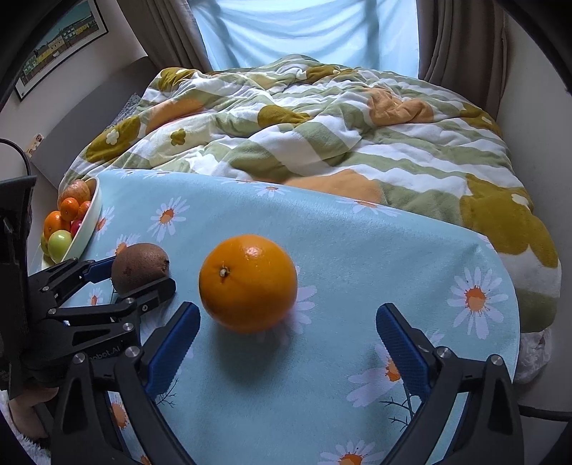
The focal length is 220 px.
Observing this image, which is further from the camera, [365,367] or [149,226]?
[149,226]

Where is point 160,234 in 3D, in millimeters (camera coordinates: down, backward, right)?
(-10, -200, -130)

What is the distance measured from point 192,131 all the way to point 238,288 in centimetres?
69.1

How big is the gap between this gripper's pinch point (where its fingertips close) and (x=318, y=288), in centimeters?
2.7

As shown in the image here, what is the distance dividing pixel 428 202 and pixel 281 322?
0.312 meters

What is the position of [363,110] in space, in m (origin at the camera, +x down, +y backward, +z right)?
(-0.354, -0.478, 0.204)

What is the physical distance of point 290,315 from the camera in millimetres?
140

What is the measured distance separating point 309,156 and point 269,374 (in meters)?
0.405

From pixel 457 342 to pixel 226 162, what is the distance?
44.1 centimetres

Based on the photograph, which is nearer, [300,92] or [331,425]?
[331,425]

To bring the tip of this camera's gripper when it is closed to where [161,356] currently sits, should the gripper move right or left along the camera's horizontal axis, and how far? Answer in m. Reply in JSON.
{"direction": "left", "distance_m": 0.049}

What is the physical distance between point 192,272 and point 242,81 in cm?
83.6

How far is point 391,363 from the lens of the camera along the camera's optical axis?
11.1 cm

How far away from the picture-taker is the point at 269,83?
2.354 feet

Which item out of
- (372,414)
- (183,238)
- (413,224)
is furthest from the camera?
(183,238)

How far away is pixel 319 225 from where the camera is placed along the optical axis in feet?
0.554

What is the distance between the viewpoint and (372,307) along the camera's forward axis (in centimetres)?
13.1

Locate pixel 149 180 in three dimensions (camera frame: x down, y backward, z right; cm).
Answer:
(-9.1, -25.8, -19.3)

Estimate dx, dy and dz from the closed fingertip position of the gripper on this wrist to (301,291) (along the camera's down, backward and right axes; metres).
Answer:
(-0.005, -0.017, 0.009)

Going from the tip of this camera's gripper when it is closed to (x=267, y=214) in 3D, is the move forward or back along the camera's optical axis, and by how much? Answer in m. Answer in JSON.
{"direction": "forward", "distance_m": 0.054}

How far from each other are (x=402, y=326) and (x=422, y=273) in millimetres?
70

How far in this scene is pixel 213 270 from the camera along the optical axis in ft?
0.368

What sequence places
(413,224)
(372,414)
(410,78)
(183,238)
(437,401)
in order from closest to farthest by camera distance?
(437,401) → (372,414) → (413,224) → (183,238) → (410,78)

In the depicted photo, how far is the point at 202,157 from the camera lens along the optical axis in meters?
0.520

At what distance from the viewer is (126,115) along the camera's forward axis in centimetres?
89.6

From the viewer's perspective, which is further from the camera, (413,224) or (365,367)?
(413,224)

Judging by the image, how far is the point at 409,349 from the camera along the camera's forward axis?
0.230 feet
